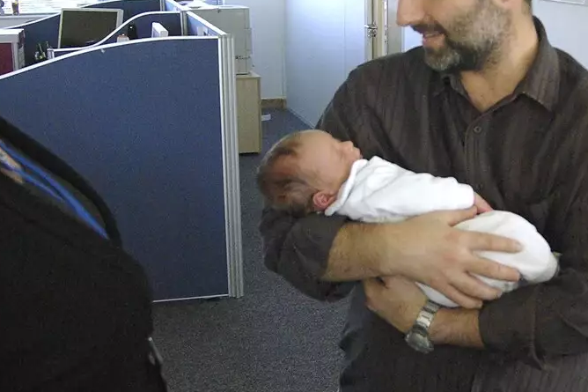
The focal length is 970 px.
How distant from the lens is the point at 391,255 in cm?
141

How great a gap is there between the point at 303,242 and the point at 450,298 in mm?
245

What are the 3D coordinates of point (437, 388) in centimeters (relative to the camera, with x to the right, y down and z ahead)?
(22, 29, 145)

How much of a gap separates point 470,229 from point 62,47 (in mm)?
5074

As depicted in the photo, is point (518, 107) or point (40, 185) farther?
point (518, 107)

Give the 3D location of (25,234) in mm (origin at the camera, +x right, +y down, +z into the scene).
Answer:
(-234, 34, 877)

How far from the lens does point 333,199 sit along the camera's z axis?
1.59m

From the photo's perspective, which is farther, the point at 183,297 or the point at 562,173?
the point at 183,297

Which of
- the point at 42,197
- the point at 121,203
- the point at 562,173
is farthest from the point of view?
the point at 121,203

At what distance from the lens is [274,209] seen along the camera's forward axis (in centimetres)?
168

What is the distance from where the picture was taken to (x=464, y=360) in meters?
1.44

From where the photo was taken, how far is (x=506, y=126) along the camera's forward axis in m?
1.48

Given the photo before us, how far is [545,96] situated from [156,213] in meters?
3.21

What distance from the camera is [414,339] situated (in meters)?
1.41

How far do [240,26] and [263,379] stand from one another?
4613 mm

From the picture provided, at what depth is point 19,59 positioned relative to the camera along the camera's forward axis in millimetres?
5852

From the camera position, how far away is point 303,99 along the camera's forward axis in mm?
9277

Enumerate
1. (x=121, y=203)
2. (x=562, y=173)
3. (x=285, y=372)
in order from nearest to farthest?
(x=562, y=173) → (x=285, y=372) → (x=121, y=203)

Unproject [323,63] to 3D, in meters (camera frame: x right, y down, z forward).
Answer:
(0.27, -1.15, 8.48)

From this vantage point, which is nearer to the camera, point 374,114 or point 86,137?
point 374,114

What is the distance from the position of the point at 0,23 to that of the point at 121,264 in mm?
8466

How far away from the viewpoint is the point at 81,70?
4329mm

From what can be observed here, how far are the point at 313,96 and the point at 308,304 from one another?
455 centimetres
